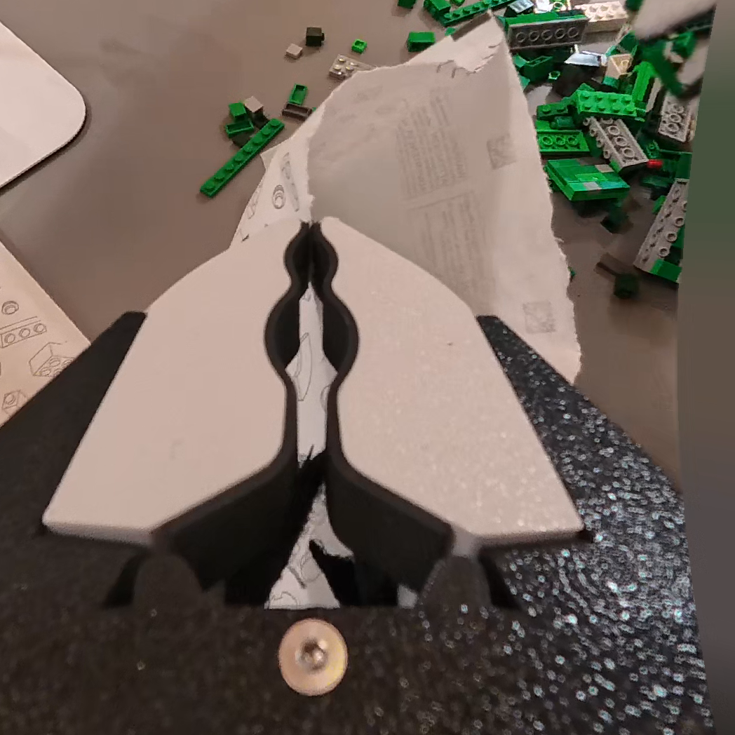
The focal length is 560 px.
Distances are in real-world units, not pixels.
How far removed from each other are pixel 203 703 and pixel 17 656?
1.7 centimetres

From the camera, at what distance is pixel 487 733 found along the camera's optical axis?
5.3 centimetres

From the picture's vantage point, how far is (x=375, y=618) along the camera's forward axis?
5.8cm

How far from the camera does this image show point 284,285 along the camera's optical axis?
0.330 ft

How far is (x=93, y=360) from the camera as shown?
83 mm

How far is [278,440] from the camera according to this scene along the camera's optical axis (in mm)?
76

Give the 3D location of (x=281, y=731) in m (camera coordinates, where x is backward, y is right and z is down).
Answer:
(-0.051, -0.008, 0.028)

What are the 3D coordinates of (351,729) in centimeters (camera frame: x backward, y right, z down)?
(-5.2, -0.2, 2.8)

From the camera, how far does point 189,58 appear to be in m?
0.310

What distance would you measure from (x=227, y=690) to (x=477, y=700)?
0.068 ft

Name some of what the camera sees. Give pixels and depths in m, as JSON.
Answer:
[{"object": "grey table", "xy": [142, 27], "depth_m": 0.311}, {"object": "torn white paper bag", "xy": [427, 168], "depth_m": 0.136}]

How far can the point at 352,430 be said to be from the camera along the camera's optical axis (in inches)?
3.10

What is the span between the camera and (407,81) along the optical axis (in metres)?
0.131
